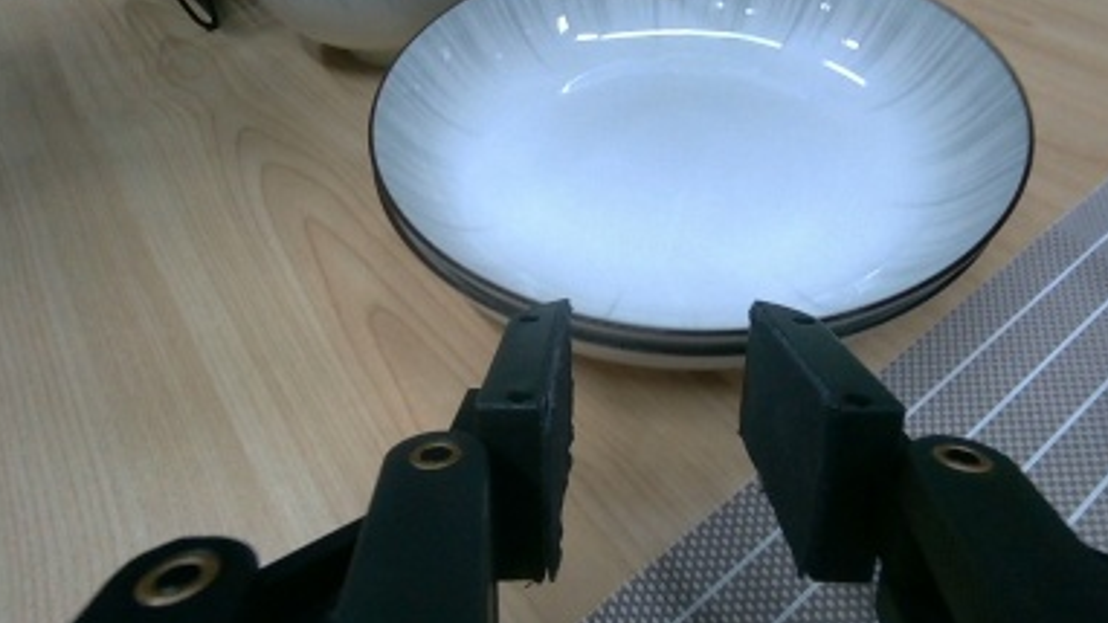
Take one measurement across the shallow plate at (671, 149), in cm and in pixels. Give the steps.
Actual size ≈ 15.9 cm
Opposite edges: (378, 170), (1025, 170)
Size in pixels = 1025 - 378 = 647 px
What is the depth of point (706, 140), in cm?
20.9
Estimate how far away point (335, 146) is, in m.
0.234
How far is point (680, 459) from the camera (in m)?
0.151
